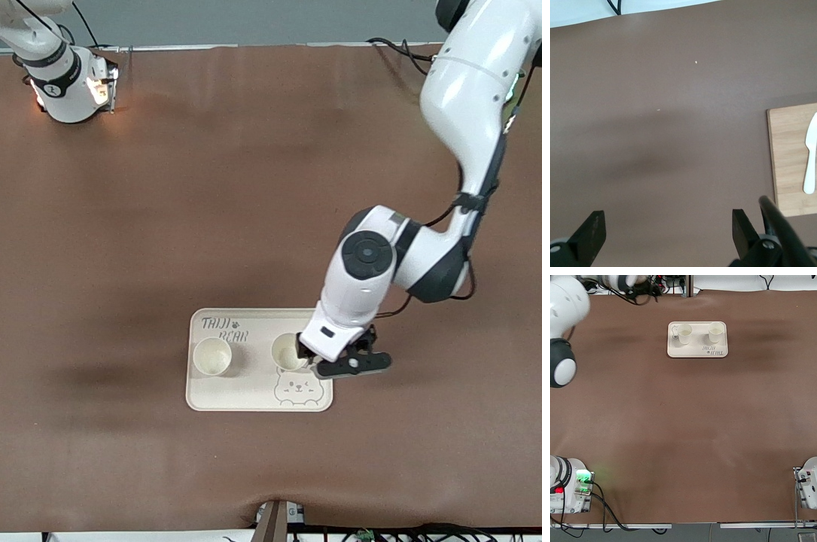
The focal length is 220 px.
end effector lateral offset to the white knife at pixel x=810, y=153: right by 11.1 in
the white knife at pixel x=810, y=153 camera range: 17.6 in
